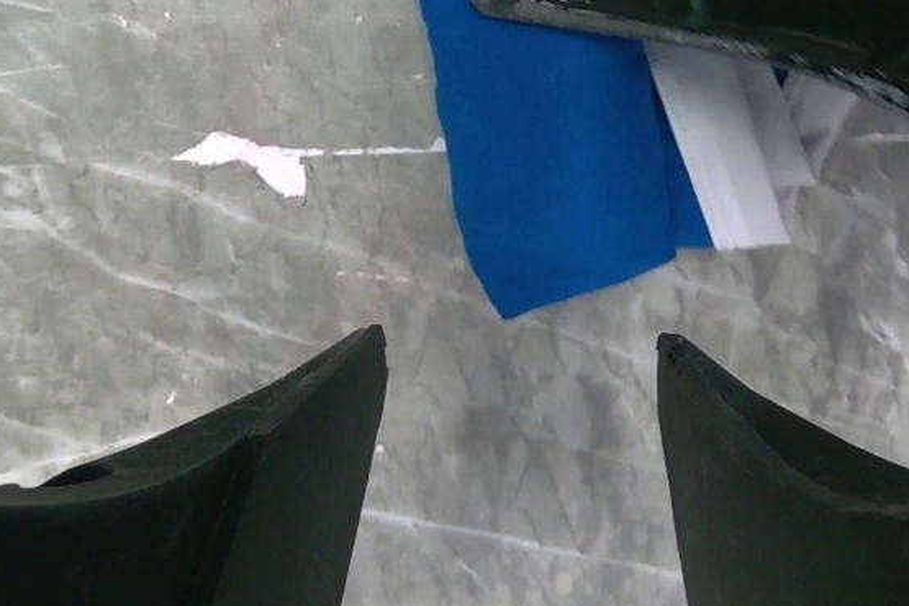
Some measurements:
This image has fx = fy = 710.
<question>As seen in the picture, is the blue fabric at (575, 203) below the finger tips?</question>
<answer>Nope</answer>
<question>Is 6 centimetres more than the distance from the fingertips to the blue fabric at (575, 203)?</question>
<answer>Yep</answer>
